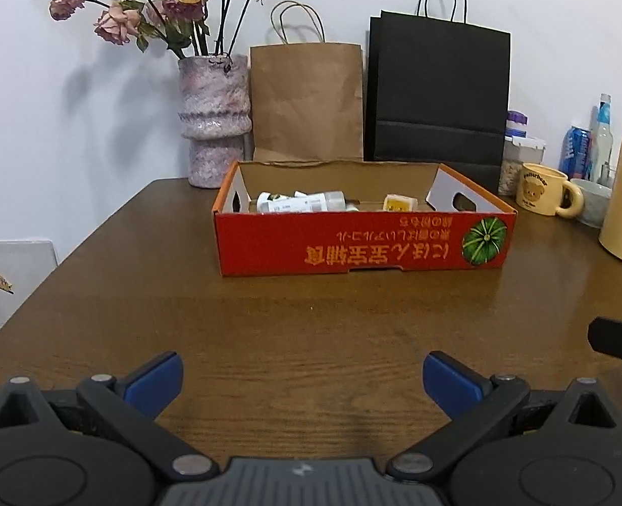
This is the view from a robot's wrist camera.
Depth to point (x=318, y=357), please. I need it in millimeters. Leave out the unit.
278
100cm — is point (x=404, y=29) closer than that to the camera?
yes
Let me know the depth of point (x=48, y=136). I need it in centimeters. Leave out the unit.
70.4
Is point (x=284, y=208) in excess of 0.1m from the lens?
yes
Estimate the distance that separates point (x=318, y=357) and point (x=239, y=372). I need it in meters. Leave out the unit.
0.061
